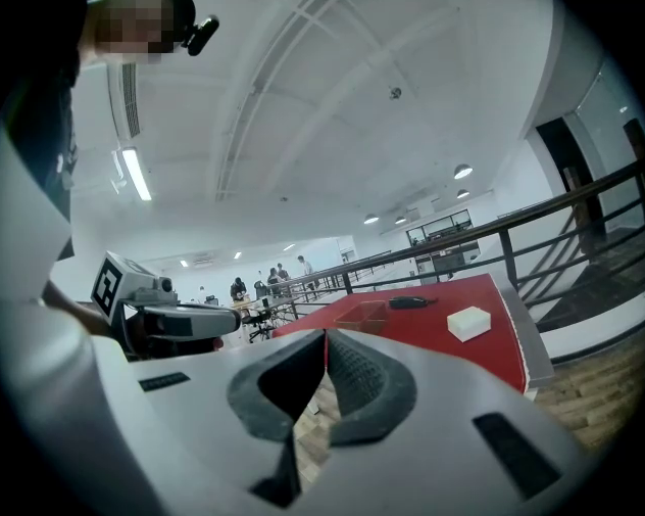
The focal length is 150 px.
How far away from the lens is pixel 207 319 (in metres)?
0.127

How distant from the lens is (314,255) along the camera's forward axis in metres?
5.868

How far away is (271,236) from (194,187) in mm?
2365

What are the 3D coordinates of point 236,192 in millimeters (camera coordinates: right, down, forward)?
(-2258, -1691, 3490)

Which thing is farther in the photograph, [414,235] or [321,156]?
[414,235]

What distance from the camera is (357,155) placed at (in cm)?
357.7

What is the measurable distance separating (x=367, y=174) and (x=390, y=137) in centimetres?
149.8

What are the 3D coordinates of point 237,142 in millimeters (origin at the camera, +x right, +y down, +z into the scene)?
(-1512, -2021, 2086)

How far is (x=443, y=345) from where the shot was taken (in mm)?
340

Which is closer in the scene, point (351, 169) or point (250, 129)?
point (250, 129)

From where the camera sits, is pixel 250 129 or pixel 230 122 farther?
pixel 250 129

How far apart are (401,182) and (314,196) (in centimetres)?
341.3

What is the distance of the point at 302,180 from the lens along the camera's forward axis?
4.135 metres

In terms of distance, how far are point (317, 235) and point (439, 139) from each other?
472.9 cm

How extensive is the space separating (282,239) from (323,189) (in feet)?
7.136

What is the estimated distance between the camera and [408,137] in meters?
2.986

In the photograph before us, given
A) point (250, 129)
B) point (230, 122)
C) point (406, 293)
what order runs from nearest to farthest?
point (406, 293), point (230, 122), point (250, 129)

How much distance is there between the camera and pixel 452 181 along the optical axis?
463.1cm

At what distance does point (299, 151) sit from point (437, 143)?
394.6 cm

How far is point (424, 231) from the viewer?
541.4 cm

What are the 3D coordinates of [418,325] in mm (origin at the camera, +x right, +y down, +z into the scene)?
(368, 261, 505)

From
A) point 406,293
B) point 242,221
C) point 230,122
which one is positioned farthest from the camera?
point 242,221

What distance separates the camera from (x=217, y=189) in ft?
9.844
